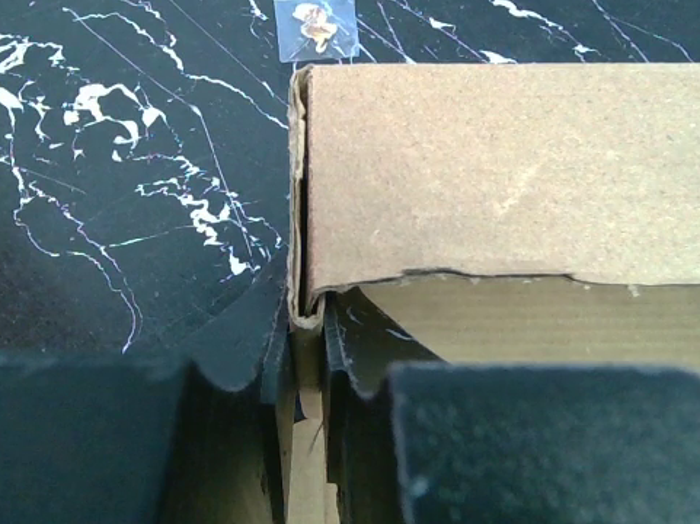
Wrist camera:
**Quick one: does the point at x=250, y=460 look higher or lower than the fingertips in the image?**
Lower.

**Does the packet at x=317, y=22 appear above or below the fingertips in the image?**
Above.

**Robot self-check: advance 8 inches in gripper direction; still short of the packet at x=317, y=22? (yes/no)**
No.

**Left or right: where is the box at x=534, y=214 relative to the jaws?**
right

